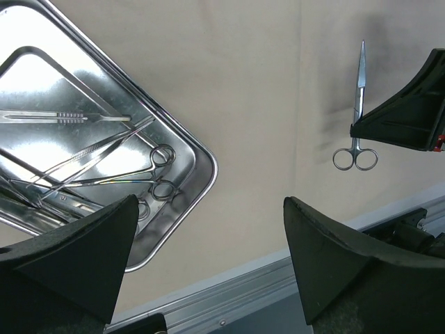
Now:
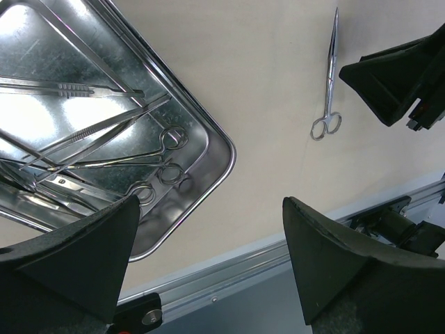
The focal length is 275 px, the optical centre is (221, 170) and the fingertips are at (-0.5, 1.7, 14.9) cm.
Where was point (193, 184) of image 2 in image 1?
[185, 198]
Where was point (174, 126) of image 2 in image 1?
[162, 145]
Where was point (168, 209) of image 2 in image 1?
[163, 224]
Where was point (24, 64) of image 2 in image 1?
[30, 99]
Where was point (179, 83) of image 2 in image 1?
[158, 106]
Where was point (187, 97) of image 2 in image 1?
[168, 118]
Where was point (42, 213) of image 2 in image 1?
[47, 227]
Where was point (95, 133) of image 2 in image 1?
[91, 154]
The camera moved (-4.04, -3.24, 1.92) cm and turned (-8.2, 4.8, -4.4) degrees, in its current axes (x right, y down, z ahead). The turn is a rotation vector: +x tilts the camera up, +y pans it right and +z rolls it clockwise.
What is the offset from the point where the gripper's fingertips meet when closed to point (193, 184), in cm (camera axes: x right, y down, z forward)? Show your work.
Same point in image 1: (185, 198)
Lens distortion: small
Without the rotation = (185, 198) rotated by (8.2, -4.8, 4.4) degrees = (161, 155)
Disparity in x = 161 - 193 = -32 px
Pixels from centre = 161 - 221 = -60 px
Depth = (focal length * move right - pixels from centre * move ahead) / disparity = (275 * (-4.04) - (-60) * 1.92) / (-32) = (-1111 - (-115.2)) / (-32) = -995.8 / (-32) = 31.1 cm
Right of the camera = (x - centre x) * depth / focal length = (193 - 221) * 31.1 / 275 = -3.2 cm
Down from the camera = (y - centre y) * depth / focal length = (184 - 170) * 31.1 / 275 = 1.6 cm
Offset = (right, down, depth) - fingertips = (-3.2, 1.6, 31.1) - (-0.5, 1.7, 14.9) = (-2.7, -0.1, 16.2) cm
If I closed now, would that point be between the fingertips? no
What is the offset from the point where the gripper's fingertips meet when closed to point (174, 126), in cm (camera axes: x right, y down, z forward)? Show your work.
Same point in image 1: (162, 145)
Lens distortion: small
Without the rotation = (162, 145) rotated by (8.2, -4.8, 4.4) degrees = (139, 98)
Disparity in x = 139 - 174 = -35 px
Pixels from centre = 139 - 221 = -82 px
Depth = (focal length * move right - pixels from centre * move ahead) / disparity = (275 * (-4.04) - (-82) * 1.92) / (-35) = (-1111 - (-157.44)) / (-35) = -953.56 / (-35) = 27.2 cm
Right of the camera = (x - centre x) * depth / focal length = (174 - 221) * 27.2 / 275 = -4.6 cm
Down from the camera = (y - centre y) * depth / focal length = (126 - 170) * 27.2 / 275 = -4.4 cm
Offset = (right, down, depth) - fingertips = (-4.6, -4.4, 27.2) - (-0.5, 1.7, 14.9) = (-4.1, -6.1, 12.3) cm
If I closed now, would that point be between the fingertips? no
